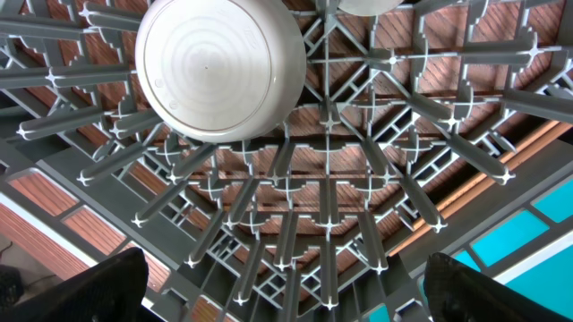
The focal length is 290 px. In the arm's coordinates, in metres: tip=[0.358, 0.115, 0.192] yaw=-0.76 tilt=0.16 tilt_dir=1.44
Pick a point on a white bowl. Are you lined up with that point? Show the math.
White bowl: pixel (221, 55)
Where the gripper would land: (305, 133)
Offset right in the picture: about -0.049 m
Offset up in the picture: about 0.066 m
Picture right, in the arm's axes = (cos(yaw), sin(yaw)) = (cos(-0.76), sin(-0.76)) = (0.725, -0.689)
Picture up, in the arm's axes = (-sin(yaw), cos(yaw)) = (0.689, 0.725)
Move = offset right * picture right + offset up * picture up = -0.049 * (0.725, -0.689) + 0.066 * (0.689, 0.725) = (0.010, 0.082) m
New position = tip + move = (0.358, 0.115) + (0.010, 0.082) = (0.368, 0.197) m
Distance to move = sqrt(0.010^2 + 0.082^2) = 0.083 m
Lined up (within 0.02 m)? 0.083 >= 0.02, so no
